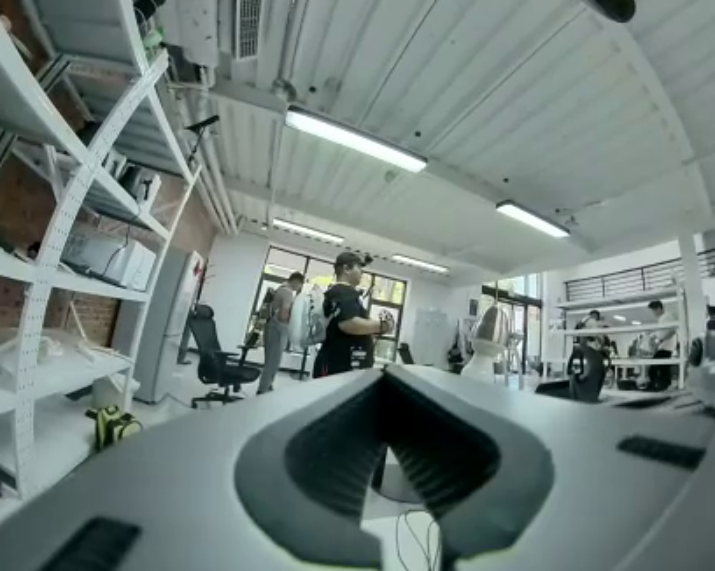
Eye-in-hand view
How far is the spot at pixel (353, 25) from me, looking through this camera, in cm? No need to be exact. 124 cm
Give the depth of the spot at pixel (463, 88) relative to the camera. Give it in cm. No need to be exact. 156 cm
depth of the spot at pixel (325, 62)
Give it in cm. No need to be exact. 157 cm
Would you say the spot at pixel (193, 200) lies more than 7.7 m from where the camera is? no
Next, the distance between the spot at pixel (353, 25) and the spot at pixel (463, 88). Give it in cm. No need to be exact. 94 cm
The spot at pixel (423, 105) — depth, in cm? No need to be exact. 183 cm
